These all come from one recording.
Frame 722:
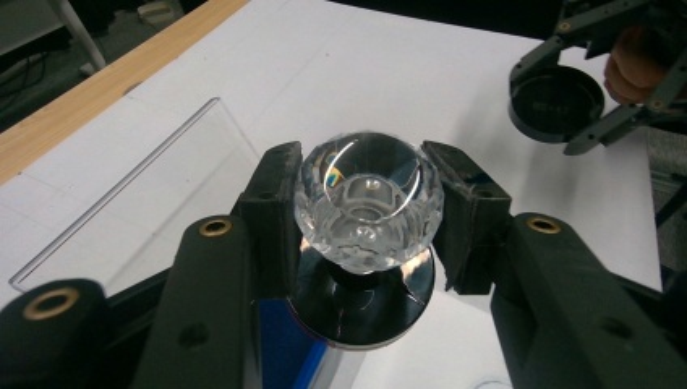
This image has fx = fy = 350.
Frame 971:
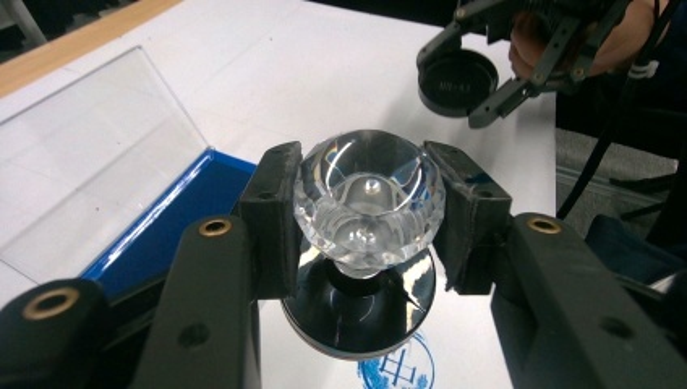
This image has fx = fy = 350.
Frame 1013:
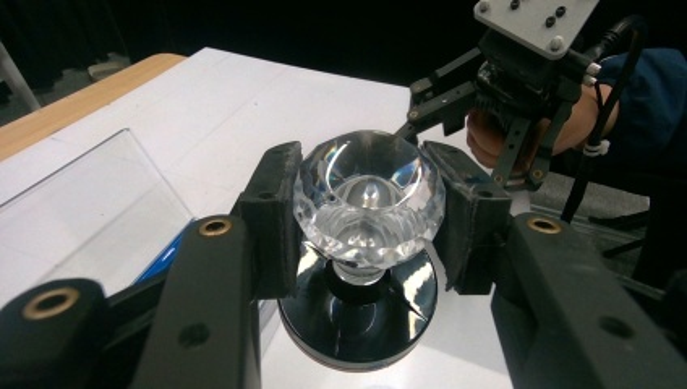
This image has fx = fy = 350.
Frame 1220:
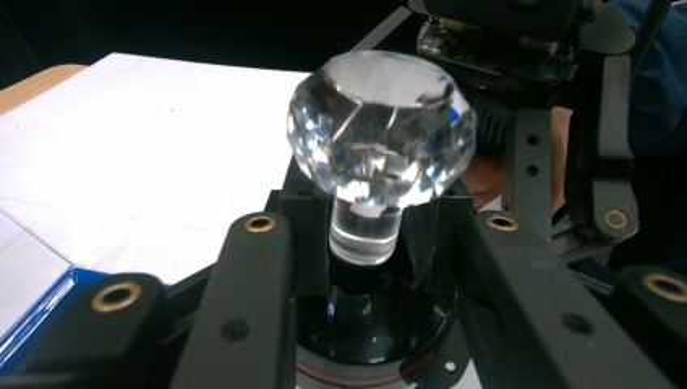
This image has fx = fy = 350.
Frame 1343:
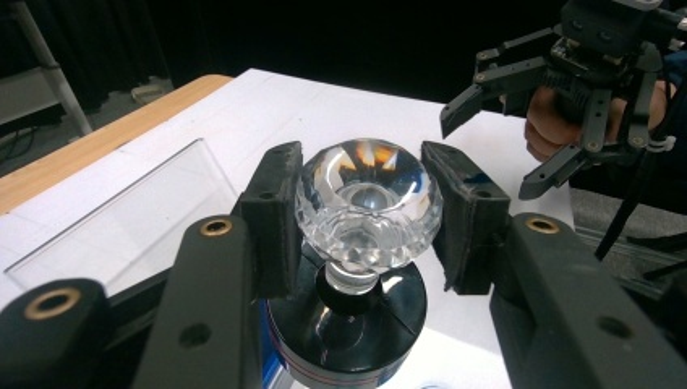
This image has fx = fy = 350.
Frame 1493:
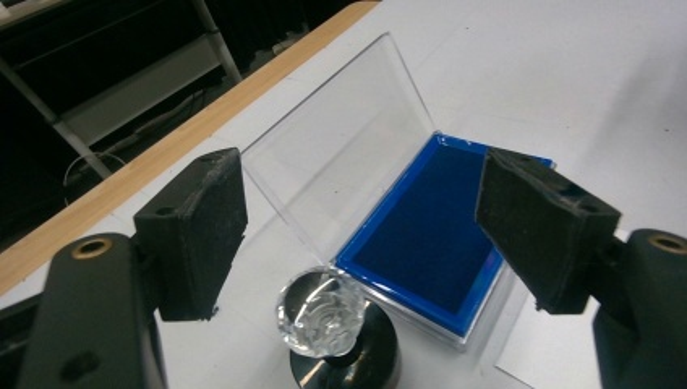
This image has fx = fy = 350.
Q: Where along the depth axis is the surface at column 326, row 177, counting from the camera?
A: about 21.7 centimeters
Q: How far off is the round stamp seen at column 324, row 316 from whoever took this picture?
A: about 12.8 centimeters
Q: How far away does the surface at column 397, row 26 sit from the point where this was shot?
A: about 46.3 centimeters
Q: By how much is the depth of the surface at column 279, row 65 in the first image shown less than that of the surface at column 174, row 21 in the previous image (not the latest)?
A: 86.6 centimeters
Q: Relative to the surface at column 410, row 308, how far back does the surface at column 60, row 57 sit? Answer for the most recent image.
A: about 108.4 centimeters
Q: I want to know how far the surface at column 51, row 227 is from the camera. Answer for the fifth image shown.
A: about 31.4 centimeters
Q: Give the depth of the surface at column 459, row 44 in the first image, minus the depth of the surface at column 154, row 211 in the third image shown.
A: 11.7 centimeters
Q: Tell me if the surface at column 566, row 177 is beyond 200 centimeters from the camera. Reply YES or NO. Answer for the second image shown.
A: NO
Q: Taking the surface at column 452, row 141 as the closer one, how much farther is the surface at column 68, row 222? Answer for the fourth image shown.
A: about 17.5 centimeters
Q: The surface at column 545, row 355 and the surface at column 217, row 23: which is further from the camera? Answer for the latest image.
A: the surface at column 217, row 23
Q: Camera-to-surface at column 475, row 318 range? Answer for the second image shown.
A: about 21.4 centimeters
